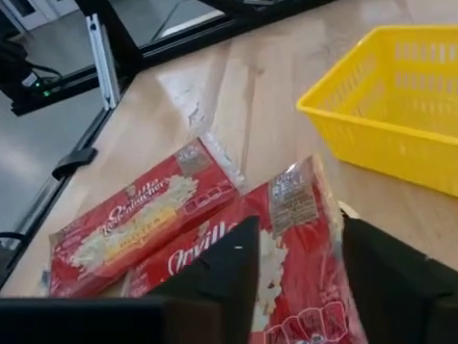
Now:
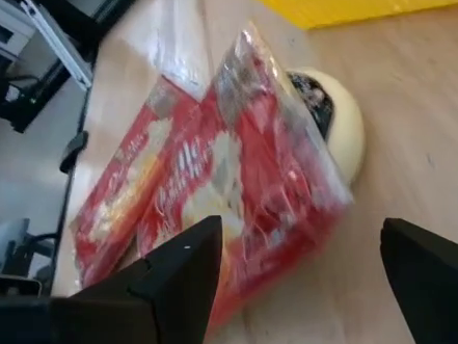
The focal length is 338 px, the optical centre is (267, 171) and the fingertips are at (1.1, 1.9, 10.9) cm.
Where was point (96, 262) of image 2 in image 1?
[74, 287]
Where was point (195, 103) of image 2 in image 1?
[225, 179]
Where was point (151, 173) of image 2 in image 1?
[164, 224]
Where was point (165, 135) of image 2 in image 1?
[187, 194]
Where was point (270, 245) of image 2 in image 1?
out of view
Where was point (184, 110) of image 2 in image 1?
[212, 180]
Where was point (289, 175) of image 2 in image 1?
[330, 303]
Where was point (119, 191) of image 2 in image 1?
[122, 227]
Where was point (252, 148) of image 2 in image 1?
[298, 262]
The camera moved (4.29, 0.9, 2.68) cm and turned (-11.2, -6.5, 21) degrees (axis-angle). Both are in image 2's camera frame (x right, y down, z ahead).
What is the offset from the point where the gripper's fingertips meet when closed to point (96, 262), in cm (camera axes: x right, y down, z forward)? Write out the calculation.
Match in image 1: (74, 287)
Lens distortion: small
Without the rotation = (74, 287) rotated by (11.2, 6.5, -21) degrees = (167, 262)
Parallax in x = 167 - 96 = 71 px
Pixels from centre = 167 - 267 = -100 px
Depth = (focal length * move right - pixels from centre * move ahead) / parallax = (338 * 4.29 - (-100) * 2.68) / 71 = (1450.02 - (-268)) / 71 = 1718.02 / 71 = 24.2 cm
Right of the camera ≈ -12.4 cm
Down from the camera ≈ 6.6 cm
Offset = (right, down, depth) - fingertips = (-12.4, 6.6, 24.2) - (1.1, 1.9, 10.9) = (-13.5, 4.7, 13.3) cm
Would the fingertips close on that exact spot? no
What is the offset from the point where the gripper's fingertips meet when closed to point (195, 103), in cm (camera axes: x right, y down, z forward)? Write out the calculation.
Match in image 1: (225, 179)
Lens distortion: small
Without the rotation = (225, 179) rotated by (11.2, 6.5, -21) degrees = (256, 122)
Parallax in x = 256 - 195 = 61 px
Pixels from centre = 256 - 267 = -11 px
Depth = (focal length * move right - pixels from centre * move ahead) / parallax = (338 * 4.29 - (-11) * 2.68) / 61 = (1450.02 - (-29.48)) / 61 = 1479.5 / 61 = 24.3 cm
Right of the camera = (x - centre x) * depth / focal length = (195 - 267) * 24.3 / 338 = -5.2 cm
Down from the camera = (y - centre y) * depth / focal length = (103 - 171) * 24.3 / 338 = -4.9 cm
Offset = (right, down, depth) - fingertips = (-5.2, -4.9, 24.3) - (1.1, 1.9, 10.9) = (-6.3, -6.8, 13.4) cm
Would the fingertips close on that exact spot? no
